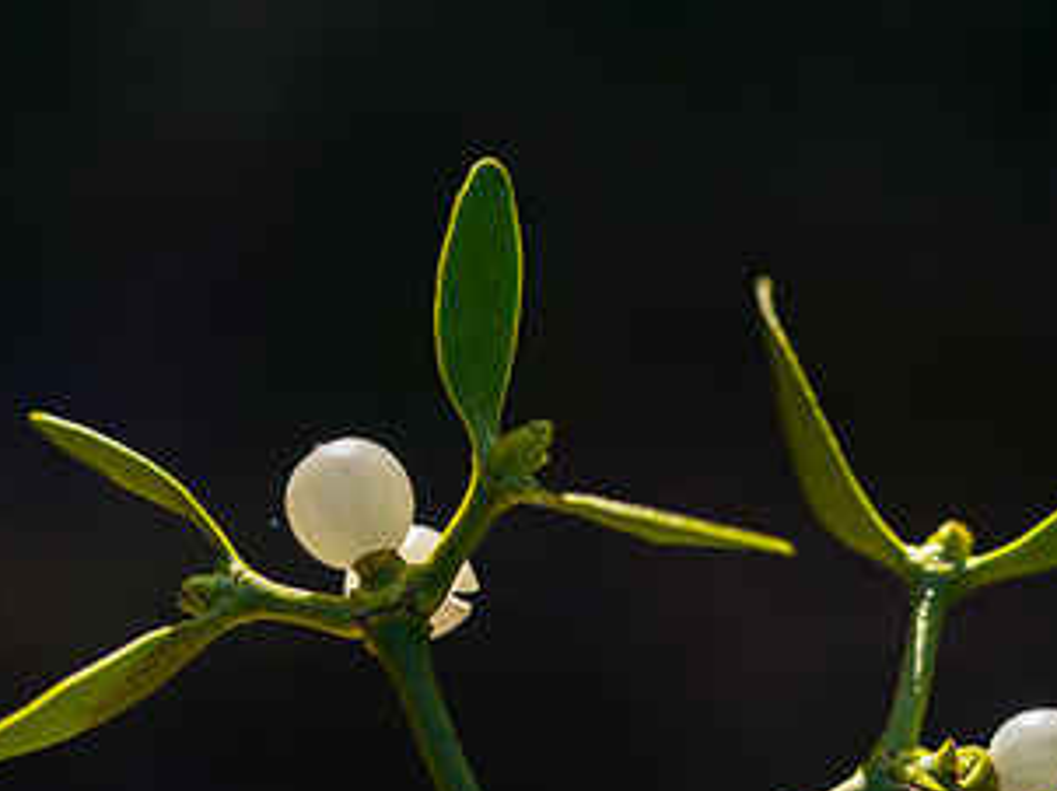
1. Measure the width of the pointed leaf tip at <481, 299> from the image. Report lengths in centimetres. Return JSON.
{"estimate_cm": 0.6}
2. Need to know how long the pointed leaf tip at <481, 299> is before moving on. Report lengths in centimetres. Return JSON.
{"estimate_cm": 2.2}
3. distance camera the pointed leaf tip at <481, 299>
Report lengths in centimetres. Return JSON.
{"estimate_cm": 20.4}
